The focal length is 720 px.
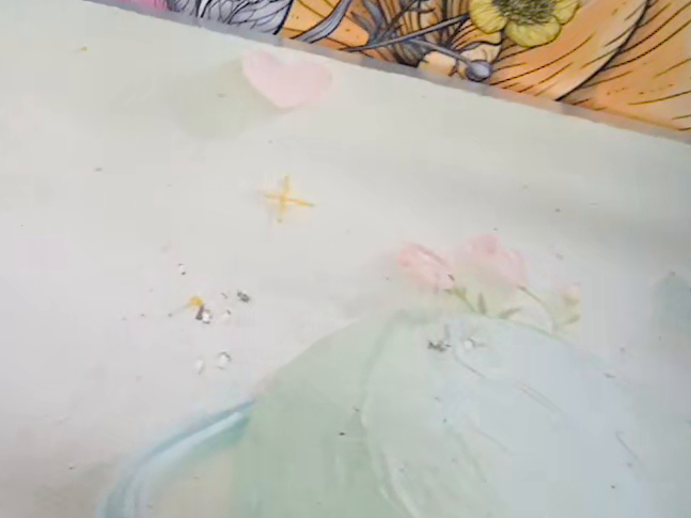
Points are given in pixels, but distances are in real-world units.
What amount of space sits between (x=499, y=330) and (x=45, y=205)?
0.203 metres

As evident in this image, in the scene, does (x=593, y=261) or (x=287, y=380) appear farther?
(x=593, y=261)

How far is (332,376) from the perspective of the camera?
0.287m

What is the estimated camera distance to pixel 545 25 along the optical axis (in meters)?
0.459

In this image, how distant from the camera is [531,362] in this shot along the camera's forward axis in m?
0.319

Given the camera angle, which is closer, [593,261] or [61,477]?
[61,477]

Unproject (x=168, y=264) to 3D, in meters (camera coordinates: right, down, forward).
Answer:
(-0.078, 0.002, 0.300)

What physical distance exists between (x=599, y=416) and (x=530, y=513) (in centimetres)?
5.6

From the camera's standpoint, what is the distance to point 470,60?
47.7 cm

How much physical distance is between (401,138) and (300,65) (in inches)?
2.89

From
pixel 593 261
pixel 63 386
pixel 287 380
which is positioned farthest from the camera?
pixel 593 261

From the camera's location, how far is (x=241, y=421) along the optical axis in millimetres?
263

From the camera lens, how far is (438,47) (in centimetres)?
47.2

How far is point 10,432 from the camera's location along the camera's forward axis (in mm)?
232

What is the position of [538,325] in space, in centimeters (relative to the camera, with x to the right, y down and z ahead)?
(7.7, 2.6, 33.5)

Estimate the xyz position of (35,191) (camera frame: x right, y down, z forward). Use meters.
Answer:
(-0.142, -0.029, 0.305)

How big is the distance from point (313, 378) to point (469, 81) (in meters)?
0.267

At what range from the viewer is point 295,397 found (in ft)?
0.905

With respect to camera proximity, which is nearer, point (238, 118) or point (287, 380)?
point (287, 380)

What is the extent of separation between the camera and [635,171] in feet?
1.403

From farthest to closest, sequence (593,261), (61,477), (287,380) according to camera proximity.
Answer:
1. (593,261)
2. (287,380)
3. (61,477)

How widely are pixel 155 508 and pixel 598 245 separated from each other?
245 millimetres

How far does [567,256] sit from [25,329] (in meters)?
0.249
